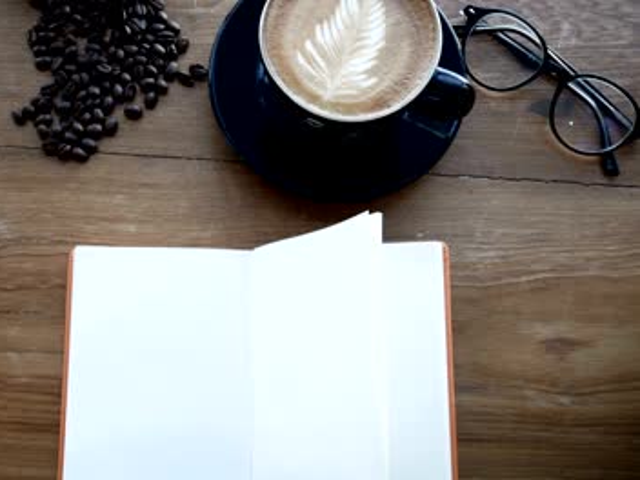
* **point-to-point distance the spot at 306,70–the eyeglass lens located at 502,51:** 141 millimetres.
* **the eyeglass lens located at 502,51 depth from viewpoint:** 785 millimetres.
* **the spot at 306,70 depth from viewpoint:** 715 millimetres.
* **the spot at 406,304 depth:** 738 millimetres.
* **the spot at 528,144 depth (from camera):** 777 millimetres.
* **real distance the spot at 528,144 to the spot at 35,342:** 310 millimetres.
* **the spot at 35,342 depth value:** 762 millimetres.
